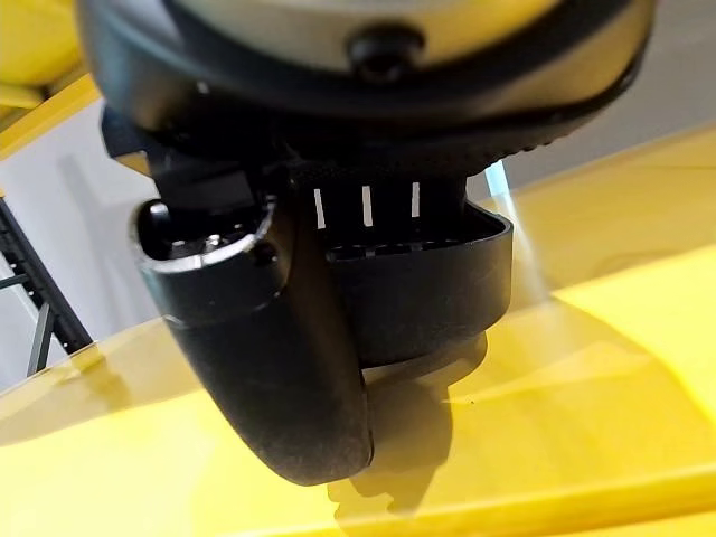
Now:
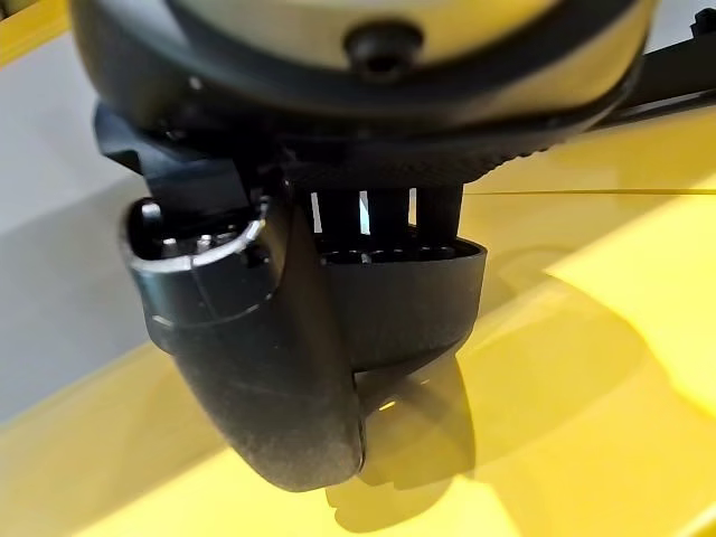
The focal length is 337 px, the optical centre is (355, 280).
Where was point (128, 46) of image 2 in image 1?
on the gripper
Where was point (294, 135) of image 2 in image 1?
on the gripper
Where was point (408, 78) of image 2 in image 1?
on the gripper
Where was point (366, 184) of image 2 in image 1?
on the gripper
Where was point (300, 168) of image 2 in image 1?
on the gripper
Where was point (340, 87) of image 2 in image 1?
on the gripper
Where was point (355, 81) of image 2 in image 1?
on the gripper
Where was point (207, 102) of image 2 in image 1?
on the gripper
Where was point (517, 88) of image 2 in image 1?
on the gripper
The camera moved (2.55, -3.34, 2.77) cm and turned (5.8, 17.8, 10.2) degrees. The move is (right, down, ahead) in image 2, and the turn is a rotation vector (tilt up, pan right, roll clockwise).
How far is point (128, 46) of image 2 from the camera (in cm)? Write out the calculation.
Match in image 1: it moves with the camera, so can't triangulate
Depth ~ 4.3 cm
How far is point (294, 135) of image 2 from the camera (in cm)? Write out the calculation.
Match in image 1: it moves with the camera, so can't triangulate
Depth ~ 5.2 cm
